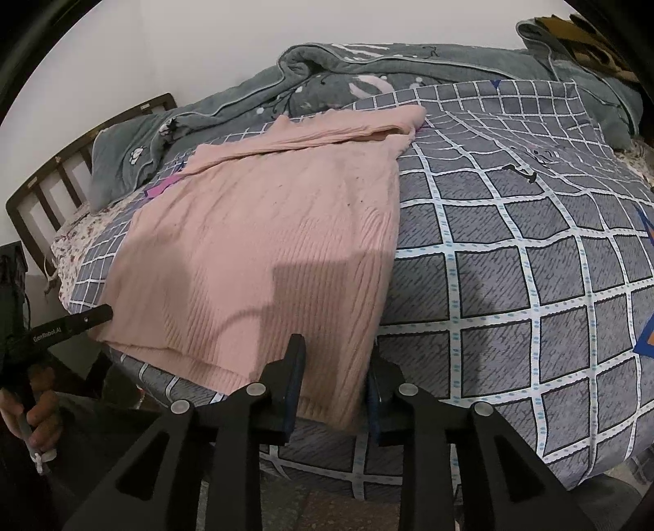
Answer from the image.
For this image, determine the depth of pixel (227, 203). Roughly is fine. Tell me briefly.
Pixel (227, 203) lies at roughly 20 cm from the camera.

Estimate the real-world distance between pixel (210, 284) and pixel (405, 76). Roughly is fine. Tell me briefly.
Measured in 3D, the distance from pixel (210, 284) to pixel (405, 76) is 54 cm.

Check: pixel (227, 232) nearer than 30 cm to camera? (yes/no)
yes

